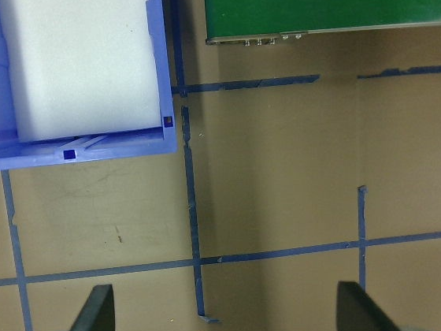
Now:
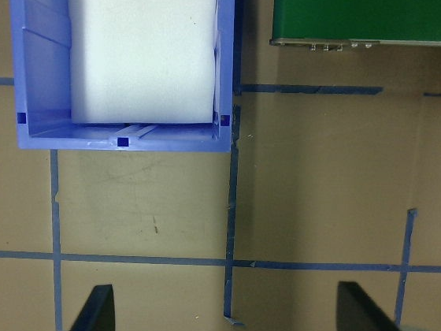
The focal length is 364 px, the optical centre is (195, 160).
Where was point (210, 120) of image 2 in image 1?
[159, 124]
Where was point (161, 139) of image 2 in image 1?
[107, 147]
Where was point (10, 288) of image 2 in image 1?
out of view
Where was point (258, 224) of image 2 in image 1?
[220, 219]
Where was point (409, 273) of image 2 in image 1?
[367, 248]
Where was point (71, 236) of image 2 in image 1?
[33, 257]
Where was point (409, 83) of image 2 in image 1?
[343, 68]
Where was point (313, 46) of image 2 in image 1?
[246, 42]
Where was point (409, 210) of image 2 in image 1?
[358, 188]
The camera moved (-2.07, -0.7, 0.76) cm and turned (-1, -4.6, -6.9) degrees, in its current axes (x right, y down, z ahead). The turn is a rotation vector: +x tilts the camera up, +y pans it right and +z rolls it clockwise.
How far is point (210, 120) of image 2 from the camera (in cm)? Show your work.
In image 1: (159, 124)
Lens distortion: small
Corrected for the turn = (159, 124) rotated by (1, 4.6, 6.9) degrees = (193, 115)
Shift in x = 193 − 210 = -17 px
Pixels from centre = 193 − 195 = -2 px
Depth = (focal length × move right − pixels from centre × move ahead) ÷ shift = (364 × (-2.07) − (-2) × 0.76) ÷ (-17) = (-753.48 − (-1.52)) ÷ (-17) = -751.96 ÷ (-17) = 44.2 cm
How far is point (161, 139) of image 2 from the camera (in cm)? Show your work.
In image 1: (107, 147)
Lens distortion: small
Corrected for the turn = (107, 147) rotated by (1, 4.6, 6.9) degrees = (140, 132)
Shift in x = 140 − 161 = -21 px
Pixels from centre = 140 − 195 = -55 px
Depth = (focal length × move right − pixels from centre × move ahead) ÷ shift = (364 × (-2.07) − (-55) × 0.76) ÷ (-21) = (-753.48 − (-41.8)) ÷ (-21) = -711.68 ÷ (-21) = 33.9 cm
